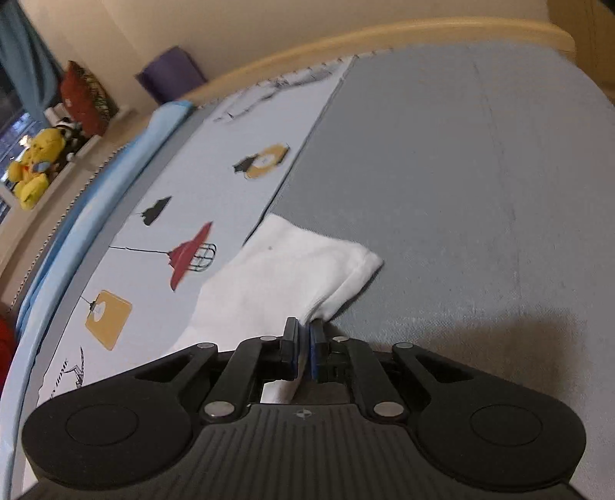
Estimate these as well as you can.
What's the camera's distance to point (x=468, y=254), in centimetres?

15 cm or so.

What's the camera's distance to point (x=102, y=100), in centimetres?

87 cm or so.

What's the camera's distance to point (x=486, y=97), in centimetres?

23 cm or so.

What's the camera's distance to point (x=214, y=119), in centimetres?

53 cm or so.

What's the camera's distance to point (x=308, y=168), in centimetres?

28 cm or so.

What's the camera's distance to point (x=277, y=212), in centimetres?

25 cm or so.

